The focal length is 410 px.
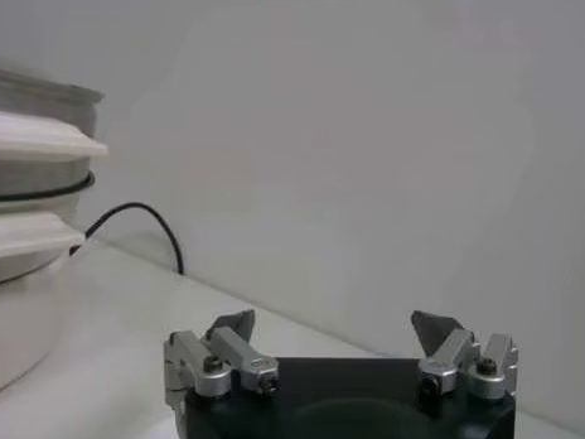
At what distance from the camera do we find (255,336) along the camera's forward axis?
0.463 m

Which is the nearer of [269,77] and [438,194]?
[438,194]

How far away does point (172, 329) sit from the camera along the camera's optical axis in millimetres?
439

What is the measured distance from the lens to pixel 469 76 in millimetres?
428

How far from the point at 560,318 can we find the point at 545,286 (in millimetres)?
35

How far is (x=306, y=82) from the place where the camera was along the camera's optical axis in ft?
1.661

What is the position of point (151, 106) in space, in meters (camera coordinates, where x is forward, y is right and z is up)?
(0.600, -0.199, 0.161)

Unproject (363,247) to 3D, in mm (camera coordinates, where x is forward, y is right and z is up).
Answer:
(491, 86, -34)

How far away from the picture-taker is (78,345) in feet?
1.247

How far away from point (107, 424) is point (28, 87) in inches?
8.94

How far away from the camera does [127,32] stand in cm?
60.4

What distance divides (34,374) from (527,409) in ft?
1.551

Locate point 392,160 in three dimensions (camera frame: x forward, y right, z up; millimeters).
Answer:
(471, 116, 67)

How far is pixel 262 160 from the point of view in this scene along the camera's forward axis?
1.764 feet

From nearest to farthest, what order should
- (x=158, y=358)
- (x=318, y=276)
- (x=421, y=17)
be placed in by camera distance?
1. (x=158, y=358)
2. (x=421, y=17)
3. (x=318, y=276)

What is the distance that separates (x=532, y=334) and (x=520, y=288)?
0.169ft

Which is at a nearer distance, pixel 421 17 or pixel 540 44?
pixel 540 44

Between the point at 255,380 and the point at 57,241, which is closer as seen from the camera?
the point at 255,380

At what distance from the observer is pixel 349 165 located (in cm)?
49.2

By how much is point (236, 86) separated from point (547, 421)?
1.750 feet

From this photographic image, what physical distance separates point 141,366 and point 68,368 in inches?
2.21

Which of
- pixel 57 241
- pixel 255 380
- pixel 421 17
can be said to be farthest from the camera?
pixel 421 17

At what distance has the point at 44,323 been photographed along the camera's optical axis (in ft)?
1.061
